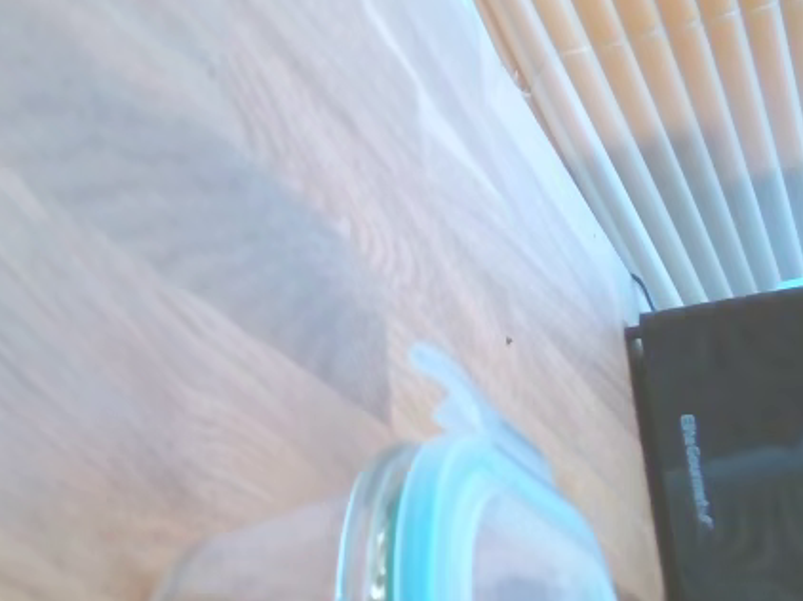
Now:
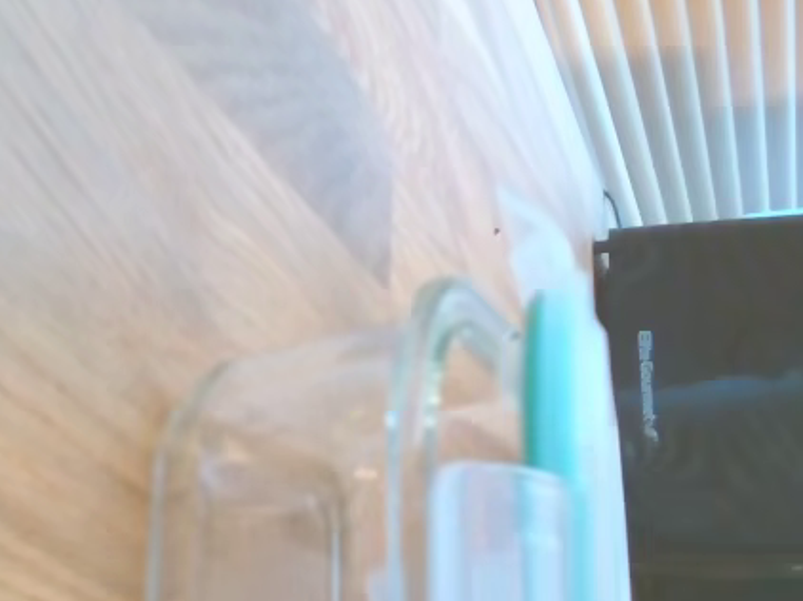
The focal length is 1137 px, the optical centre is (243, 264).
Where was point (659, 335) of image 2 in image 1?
[704, 416]
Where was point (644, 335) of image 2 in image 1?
[686, 419]
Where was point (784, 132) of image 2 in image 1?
out of view
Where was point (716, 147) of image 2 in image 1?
[741, 219]
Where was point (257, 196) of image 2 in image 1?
[234, 364]
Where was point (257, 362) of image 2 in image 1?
[245, 529]
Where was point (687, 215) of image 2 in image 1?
[725, 287]
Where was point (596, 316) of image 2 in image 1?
[637, 404]
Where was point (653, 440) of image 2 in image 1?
[708, 526]
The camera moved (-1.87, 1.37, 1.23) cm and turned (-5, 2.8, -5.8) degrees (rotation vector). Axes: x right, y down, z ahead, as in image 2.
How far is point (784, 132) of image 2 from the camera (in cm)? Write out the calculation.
Same point in image 1: out of view, so can't triangulate
Depth by eye: about 87.8 cm
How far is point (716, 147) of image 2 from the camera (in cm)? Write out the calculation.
Same point in image 1: (741, 219)
Lens distortion: small
Without the rotation = (741, 219) rotated by (5, -2.8, 5.8) degrees = (686, 168)
Shift in x = 686 - 716 = -30 px
Pixels from centre = 686 - 243 = 443 px
Depth = (focal length * move right - pixels from centre * move ahead) / shift = (1137 * (-1.87) - 443 * 1.23) / (-30) = (-2126.19 - 544.89) / (-30) = -2671.08 / (-30) = 89.0 cm
